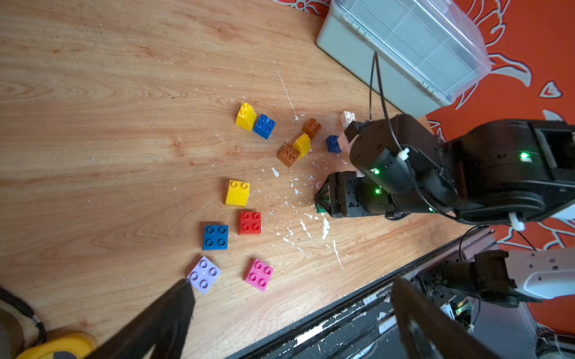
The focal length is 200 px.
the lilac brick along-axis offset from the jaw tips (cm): 12
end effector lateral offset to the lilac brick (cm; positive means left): 11
